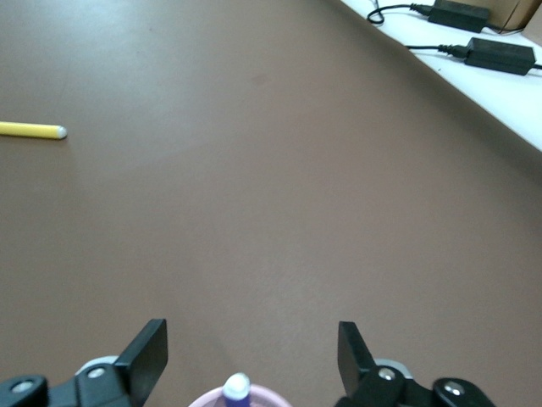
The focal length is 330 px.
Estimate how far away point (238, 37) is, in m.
0.593
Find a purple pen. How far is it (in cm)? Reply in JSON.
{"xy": [235, 389], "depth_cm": 26.0}
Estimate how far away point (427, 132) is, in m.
0.470
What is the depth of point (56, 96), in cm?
49.1
